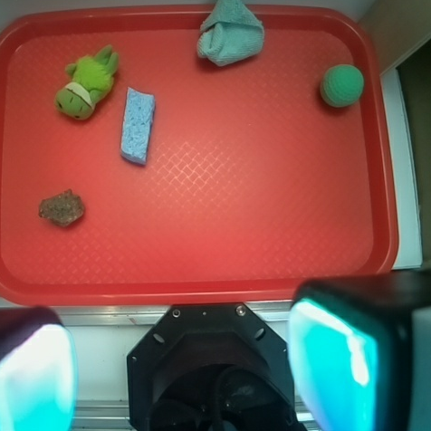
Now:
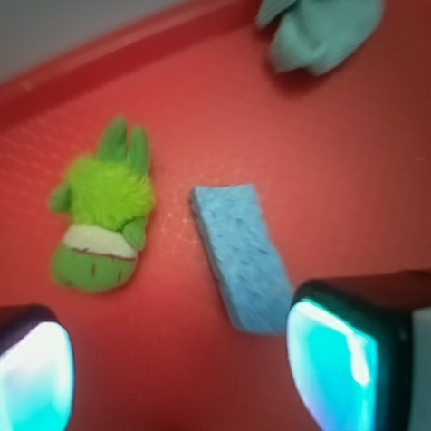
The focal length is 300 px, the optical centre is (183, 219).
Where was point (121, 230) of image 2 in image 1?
[89, 91]
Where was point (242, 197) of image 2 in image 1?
[146, 99]
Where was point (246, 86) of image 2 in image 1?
[181, 58]
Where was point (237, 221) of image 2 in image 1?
[139, 108]
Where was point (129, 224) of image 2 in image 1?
[94, 90]
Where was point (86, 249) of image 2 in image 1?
[72, 90]
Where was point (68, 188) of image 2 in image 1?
[76, 65]
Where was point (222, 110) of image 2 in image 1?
[163, 65]
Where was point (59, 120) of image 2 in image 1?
[86, 40]
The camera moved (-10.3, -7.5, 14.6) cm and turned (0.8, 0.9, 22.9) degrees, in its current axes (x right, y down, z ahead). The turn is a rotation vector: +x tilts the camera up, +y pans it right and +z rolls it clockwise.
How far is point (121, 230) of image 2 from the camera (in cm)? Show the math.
Same point in image 1: (89, 91)
Lens distortion: small
With the camera's turn undone = (89, 91) rotated by (-0.8, -0.9, -22.9) degrees = (43, 143)
Disparity in y = 143 - 230 = -87 px
Pixels from centre = 143 - 219 = -76 px
Depth = (focal length * move down - pixels from centre * move ahead) / disparity = (300 * (-7.5) - (-76) * 14.6) / (-87) = (-2250 - (-1109.6)) / (-87) = -1140.4 / (-87) = 13.1 cm
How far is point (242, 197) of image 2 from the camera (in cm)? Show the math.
Same point in image 1: (146, 99)
Lens distortion: small
With the camera's turn undone = (146, 99) rotated by (-0.8, -0.9, -22.9) degrees = (99, 128)
Disparity in x = 99 - 242 = -143 px
Pixels from centre = 99 - 183 = -84 px
Depth = (focal length * move right - pixels from centre * move ahead) / disparity = (300 * (-10.3) - (-84) * 14.6) / (-143) = (-3090 - (-1226.4)) / (-143) = -1863.6 / (-143) = 13.0 cm
